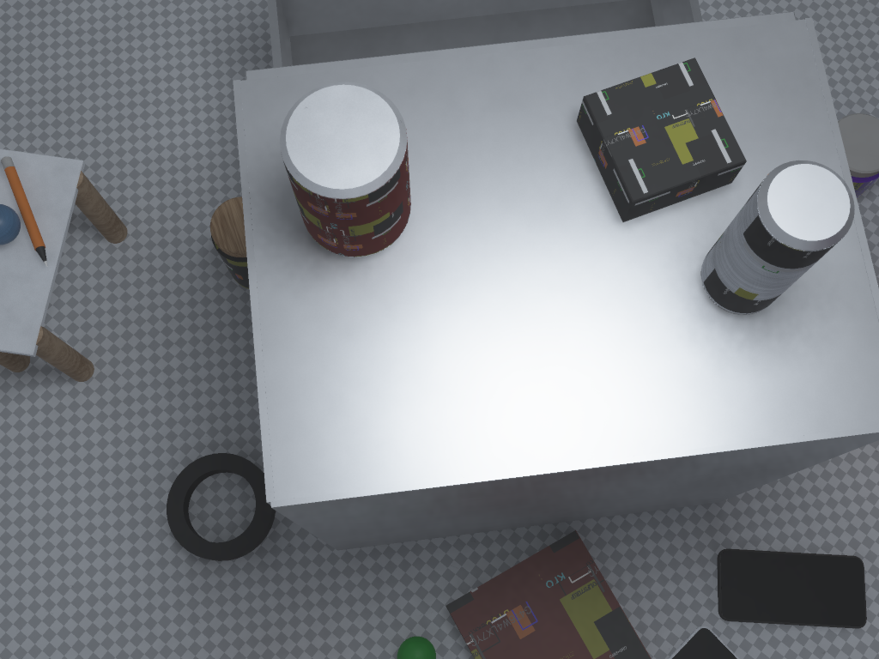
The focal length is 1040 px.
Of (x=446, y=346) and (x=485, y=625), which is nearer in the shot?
(x=446, y=346)

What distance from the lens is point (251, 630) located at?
1081 millimetres

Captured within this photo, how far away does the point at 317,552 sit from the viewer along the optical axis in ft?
3.62

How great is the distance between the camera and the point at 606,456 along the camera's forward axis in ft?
2.18

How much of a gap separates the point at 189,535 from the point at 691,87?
2.267ft

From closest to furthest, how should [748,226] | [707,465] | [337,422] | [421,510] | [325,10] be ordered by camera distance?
1. [748,226]
2. [337,422]
3. [707,465]
4. [421,510]
5. [325,10]

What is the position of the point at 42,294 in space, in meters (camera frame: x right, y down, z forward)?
(-0.386, -0.034, 1.011)

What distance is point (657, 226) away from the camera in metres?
0.70

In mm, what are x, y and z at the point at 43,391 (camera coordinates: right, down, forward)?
(-437, 69, 1146)

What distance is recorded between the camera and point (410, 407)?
0.67 meters

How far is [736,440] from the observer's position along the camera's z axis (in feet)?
2.19

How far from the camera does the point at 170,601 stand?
3.570 ft

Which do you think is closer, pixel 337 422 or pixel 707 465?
pixel 337 422

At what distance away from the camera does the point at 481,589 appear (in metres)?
1.06

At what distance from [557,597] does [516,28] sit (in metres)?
0.59

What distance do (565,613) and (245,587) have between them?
33.4cm

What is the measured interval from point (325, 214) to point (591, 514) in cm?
54.6
